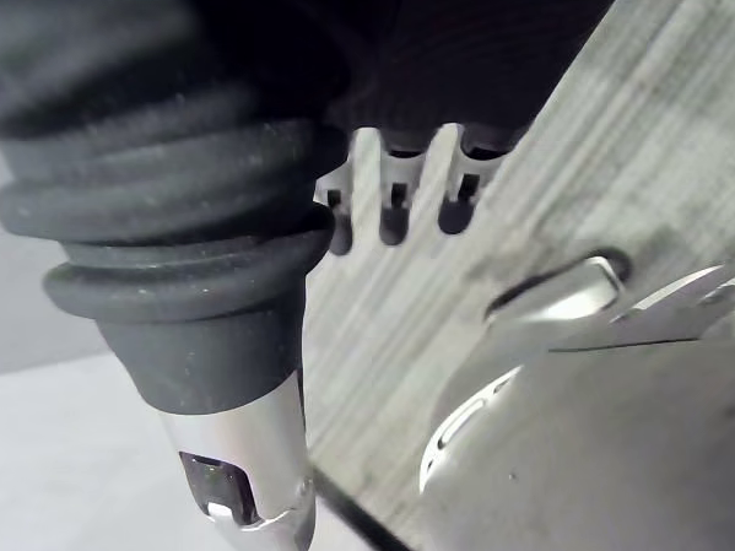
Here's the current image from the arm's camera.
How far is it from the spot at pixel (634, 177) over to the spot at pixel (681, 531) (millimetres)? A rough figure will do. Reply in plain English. I'd say 473mm.
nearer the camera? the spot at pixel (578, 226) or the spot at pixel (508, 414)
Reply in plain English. The spot at pixel (508, 414), by the look of it.
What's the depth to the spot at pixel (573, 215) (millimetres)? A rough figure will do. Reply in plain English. I'd estimate 475mm.
